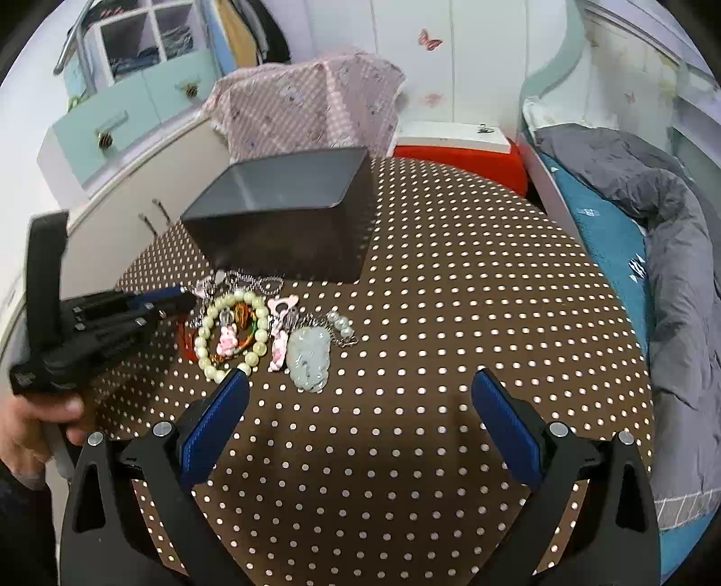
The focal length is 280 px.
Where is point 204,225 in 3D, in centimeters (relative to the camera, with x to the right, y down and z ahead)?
(-11.8, -5.2, 18.5)

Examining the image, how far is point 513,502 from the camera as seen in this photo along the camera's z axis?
0.096m

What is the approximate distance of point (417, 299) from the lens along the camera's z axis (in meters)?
0.187

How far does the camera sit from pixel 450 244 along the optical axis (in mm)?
216

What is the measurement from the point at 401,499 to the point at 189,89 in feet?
4.007

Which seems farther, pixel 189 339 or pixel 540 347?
pixel 189 339

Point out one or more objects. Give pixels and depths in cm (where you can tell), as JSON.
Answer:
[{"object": "round table", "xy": [451, 293], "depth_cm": 18.6}, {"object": "dark grey box", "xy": [289, 226], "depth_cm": 17.1}, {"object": "grey duvet", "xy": [667, 235]}, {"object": "pale green bead bracelet", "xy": [212, 334]}, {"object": "red stool", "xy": [460, 153], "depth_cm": 109.7}, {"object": "jade pendant", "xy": [309, 356], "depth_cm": 16.4}]

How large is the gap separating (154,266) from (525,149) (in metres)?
1.511

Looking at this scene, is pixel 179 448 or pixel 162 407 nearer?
pixel 179 448

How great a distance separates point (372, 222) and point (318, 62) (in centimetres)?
77.1

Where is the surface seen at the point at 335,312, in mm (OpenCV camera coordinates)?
(-15, 12, 183)

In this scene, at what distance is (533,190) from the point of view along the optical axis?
120.0 cm

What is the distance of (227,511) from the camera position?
0.109m

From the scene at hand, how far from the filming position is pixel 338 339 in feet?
0.579

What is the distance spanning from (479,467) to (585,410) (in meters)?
0.077

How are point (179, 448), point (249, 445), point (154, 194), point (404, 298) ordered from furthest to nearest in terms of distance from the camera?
point (154, 194)
point (404, 298)
point (249, 445)
point (179, 448)

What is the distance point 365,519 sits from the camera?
10.5 centimetres

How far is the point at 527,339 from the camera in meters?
0.155
